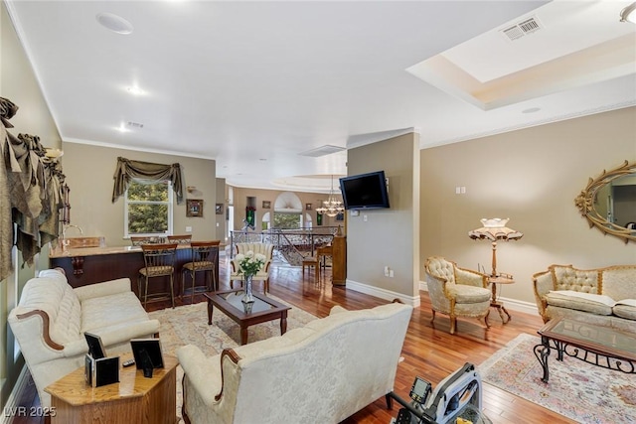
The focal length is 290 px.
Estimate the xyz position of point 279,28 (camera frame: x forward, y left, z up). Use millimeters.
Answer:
(2176, 290, 1392)

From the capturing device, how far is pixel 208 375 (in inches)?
65.1

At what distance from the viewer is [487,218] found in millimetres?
4836

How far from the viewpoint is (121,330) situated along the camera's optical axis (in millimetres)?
2199

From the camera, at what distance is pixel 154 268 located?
4.50m

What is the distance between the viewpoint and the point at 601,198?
3.77 m

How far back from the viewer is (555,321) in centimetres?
287

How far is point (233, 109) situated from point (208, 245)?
2.44 meters

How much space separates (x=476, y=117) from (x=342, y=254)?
11.3ft

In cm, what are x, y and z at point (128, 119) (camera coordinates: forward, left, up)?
(425, 280, 137)

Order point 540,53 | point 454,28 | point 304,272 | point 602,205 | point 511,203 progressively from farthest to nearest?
1. point 304,272
2. point 511,203
3. point 602,205
4. point 540,53
5. point 454,28

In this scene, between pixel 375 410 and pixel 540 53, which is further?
pixel 540 53

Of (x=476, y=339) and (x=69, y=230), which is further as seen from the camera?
(x=69, y=230)

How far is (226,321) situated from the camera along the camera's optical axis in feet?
13.0

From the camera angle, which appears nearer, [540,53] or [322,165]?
[540,53]

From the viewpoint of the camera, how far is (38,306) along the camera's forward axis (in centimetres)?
198

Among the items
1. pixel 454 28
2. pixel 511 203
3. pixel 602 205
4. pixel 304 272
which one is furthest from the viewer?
pixel 304 272

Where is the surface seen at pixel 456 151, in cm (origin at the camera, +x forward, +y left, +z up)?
(525, -253, 111)

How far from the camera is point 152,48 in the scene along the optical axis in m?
2.42

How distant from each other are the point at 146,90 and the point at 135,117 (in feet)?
3.69

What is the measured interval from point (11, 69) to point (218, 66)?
4.84ft

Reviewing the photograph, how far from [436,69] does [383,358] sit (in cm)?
297

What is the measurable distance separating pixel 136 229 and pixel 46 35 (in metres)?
4.55
